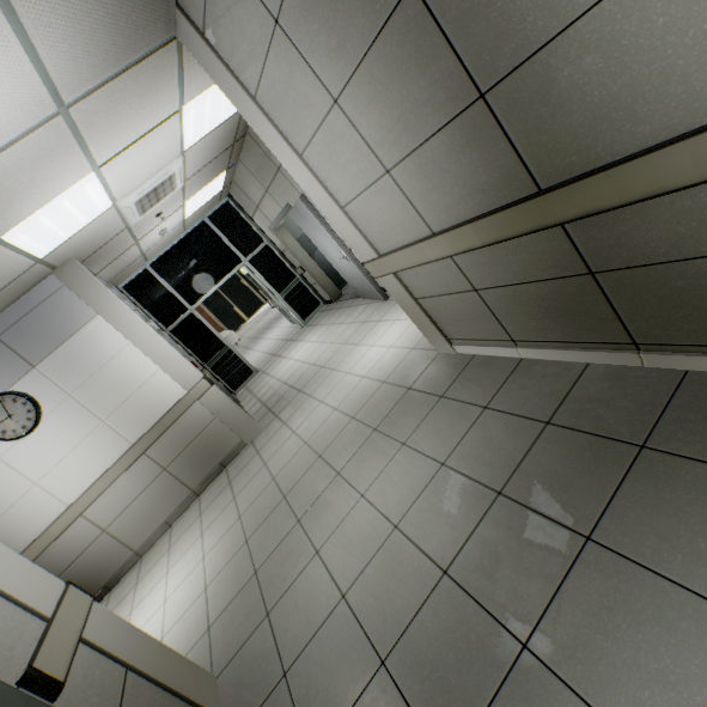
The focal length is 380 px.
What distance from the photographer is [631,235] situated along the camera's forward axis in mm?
1606

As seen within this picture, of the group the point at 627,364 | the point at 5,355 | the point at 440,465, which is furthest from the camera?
the point at 5,355

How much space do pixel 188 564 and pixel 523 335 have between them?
397 cm

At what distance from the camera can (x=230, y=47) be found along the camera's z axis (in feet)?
7.99

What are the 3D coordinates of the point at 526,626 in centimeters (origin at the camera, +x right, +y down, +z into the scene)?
(70, 109, 159)

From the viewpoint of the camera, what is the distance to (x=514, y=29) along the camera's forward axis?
1318mm

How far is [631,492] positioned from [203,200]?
7.62 m

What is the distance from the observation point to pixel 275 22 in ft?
6.61

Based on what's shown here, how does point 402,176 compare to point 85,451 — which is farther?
point 85,451

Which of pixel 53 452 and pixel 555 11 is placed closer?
pixel 555 11

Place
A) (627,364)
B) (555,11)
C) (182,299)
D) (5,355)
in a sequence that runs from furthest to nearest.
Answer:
(182,299)
(5,355)
(627,364)
(555,11)

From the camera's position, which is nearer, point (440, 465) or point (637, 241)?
point (637, 241)

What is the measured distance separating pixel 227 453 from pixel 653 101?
5576mm

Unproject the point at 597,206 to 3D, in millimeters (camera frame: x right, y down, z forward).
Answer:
(988, -599, 1551)

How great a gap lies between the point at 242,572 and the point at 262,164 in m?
5.76

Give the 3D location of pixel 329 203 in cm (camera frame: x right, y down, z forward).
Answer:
(-19, -120, 302)

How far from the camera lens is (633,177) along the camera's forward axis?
1.38 m

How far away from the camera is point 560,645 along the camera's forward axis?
1.47 m

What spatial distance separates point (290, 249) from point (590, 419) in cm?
715

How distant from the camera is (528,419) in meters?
2.37

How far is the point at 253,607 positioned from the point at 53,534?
3487 mm

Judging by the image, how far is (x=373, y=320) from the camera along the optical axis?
5895 mm

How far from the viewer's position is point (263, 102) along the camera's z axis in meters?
2.64
